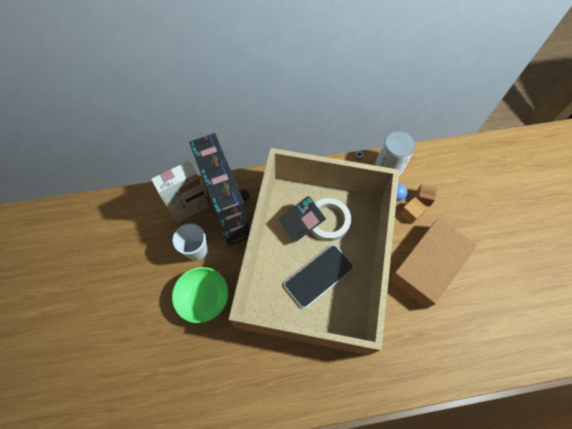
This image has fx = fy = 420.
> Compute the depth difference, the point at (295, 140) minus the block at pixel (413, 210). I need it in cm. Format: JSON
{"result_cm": 61.1}
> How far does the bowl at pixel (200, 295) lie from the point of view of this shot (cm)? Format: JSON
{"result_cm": 95.4}
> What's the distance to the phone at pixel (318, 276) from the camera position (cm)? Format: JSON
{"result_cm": 96.6}
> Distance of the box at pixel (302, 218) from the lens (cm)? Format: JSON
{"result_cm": 97.5}
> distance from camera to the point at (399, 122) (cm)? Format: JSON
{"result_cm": 162.8}
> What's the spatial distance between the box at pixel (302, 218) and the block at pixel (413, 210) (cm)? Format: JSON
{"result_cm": 26.9}
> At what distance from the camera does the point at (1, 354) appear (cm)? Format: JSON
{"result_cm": 90.5}
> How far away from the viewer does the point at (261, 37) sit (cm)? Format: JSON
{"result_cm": 111.9}
